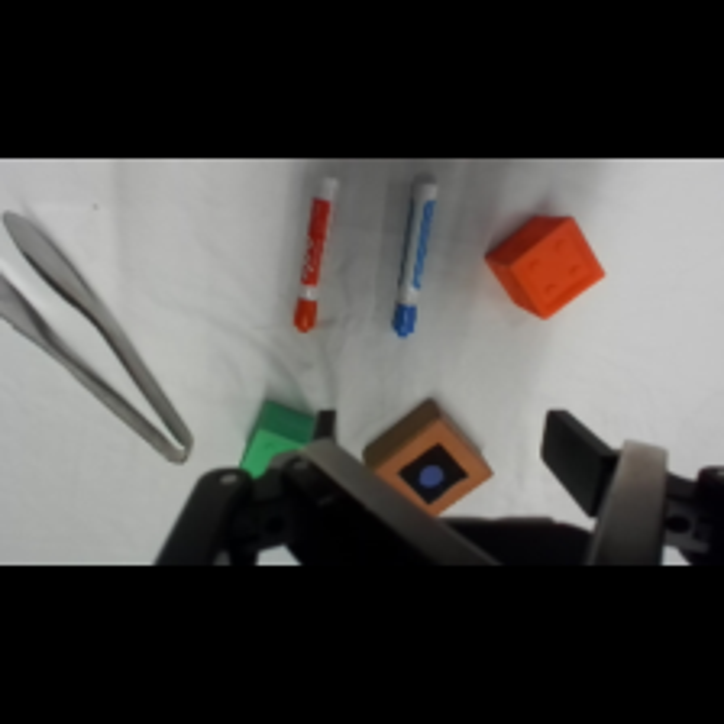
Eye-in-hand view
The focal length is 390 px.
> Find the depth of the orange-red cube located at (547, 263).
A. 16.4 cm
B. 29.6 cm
B
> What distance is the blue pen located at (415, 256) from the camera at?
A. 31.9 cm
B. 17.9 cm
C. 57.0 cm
A
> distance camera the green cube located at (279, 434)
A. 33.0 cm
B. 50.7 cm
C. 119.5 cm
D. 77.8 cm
A
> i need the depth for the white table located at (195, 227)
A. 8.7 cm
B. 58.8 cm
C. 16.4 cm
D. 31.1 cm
D
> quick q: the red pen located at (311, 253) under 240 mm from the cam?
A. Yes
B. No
B
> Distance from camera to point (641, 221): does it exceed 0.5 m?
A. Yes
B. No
B
